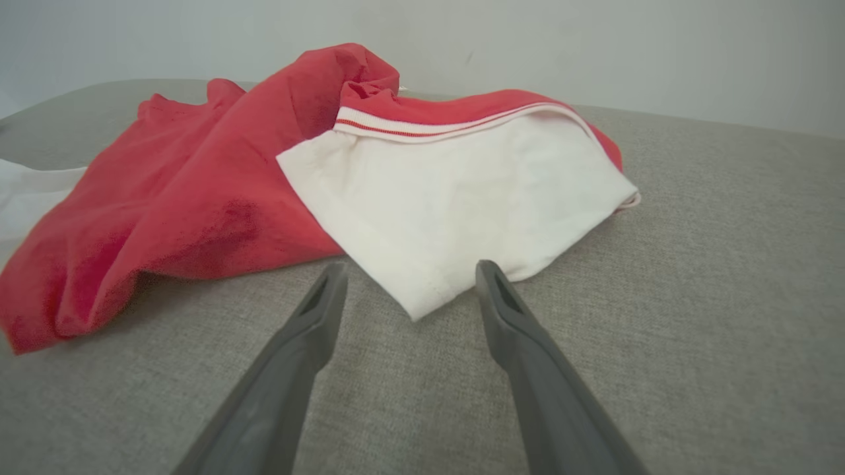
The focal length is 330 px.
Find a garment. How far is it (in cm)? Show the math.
Position in the image: (441, 185)
Opposite edges: (344, 249), (555, 101)
Size in pixels = sqrt((555 - 344)^2 + (249 - 101)^2) = 258 px
Real size: about 12.0 cm
Distance from the camera = focal length * real size / size in pixels = 330 * 12.0 / 258 = 15.3 cm
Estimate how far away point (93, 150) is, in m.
0.226
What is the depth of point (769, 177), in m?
0.198
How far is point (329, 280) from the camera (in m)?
0.102
